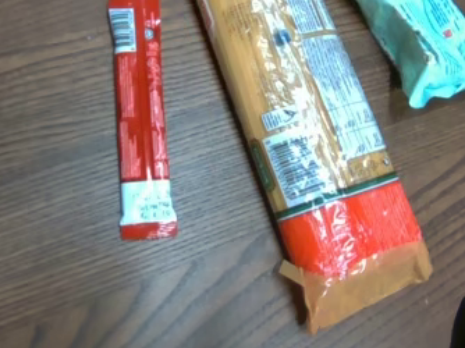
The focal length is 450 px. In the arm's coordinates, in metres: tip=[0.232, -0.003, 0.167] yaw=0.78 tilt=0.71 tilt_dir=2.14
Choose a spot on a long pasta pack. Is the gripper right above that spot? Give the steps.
Long pasta pack: at (347, 220)
Where the gripper would land: (151, 286)
Error right in the picture ≈ 0.111 m
Error up in the picture ≈ 0.038 m
Picture right, in the arm's axes = (cos(yaw), sin(yaw)) = (cos(0.78), sin(0.78)) = (0.711, 0.703)
Picture up, in the arm's axes = (-sin(yaw), cos(yaw)) = (-0.703, 0.711)
Move = error right × picture right + error up × picture up = 0.111 × (0.711, 0.703) + 0.038 × (-0.703, 0.711) = (0.052, 0.105) m
Target = tip + move = (0.232, -0.003) + (0.052, 0.105) = (0.284, 0.102) m
Length of the move = √(0.052² + 0.105²) = 0.117 m
Lined up (within 0.02 m)? 0.117 ≥ 0.02, so no
